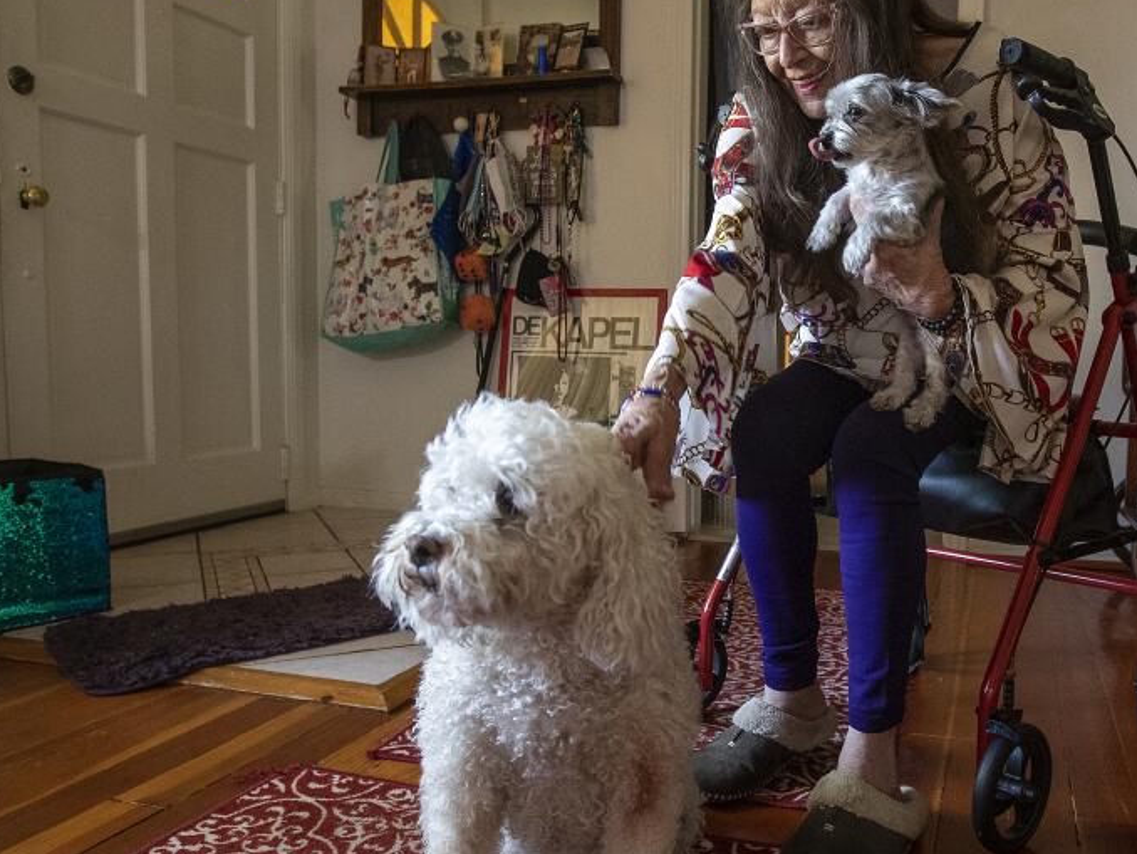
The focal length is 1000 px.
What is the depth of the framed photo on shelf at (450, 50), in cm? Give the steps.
Endpoints: (450, 26), (450, 81)
True size ≈ 19.4 cm
Apparent size = 81 - 26 = 55 px
Depth = focal length * true size / apparent size = 1000 * 19.4 / 55 = 352.7 cm
